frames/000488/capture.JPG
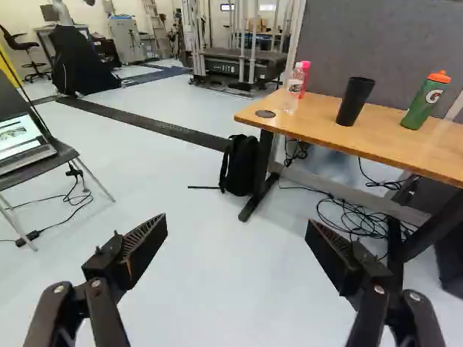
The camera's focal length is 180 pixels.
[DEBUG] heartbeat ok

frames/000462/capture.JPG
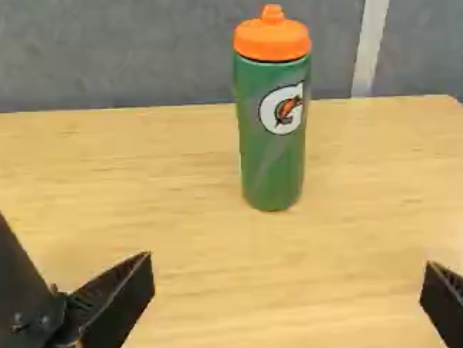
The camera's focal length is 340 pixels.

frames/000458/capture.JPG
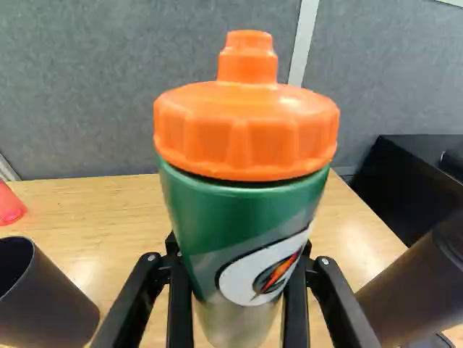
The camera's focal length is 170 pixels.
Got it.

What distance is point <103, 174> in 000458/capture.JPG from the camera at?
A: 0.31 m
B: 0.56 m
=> B: 0.56 m
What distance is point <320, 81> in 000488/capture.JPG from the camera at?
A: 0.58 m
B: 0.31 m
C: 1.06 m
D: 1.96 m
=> C: 1.06 m
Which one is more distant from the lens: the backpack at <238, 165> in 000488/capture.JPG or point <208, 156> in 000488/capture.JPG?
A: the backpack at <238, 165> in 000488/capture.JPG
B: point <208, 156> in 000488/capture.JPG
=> B: point <208, 156> in 000488/capture.JPG
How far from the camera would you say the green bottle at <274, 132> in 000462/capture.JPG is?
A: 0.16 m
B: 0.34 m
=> B: 0.34 m
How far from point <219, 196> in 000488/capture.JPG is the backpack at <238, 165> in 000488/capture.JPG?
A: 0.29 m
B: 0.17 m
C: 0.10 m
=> A: 0.29 m
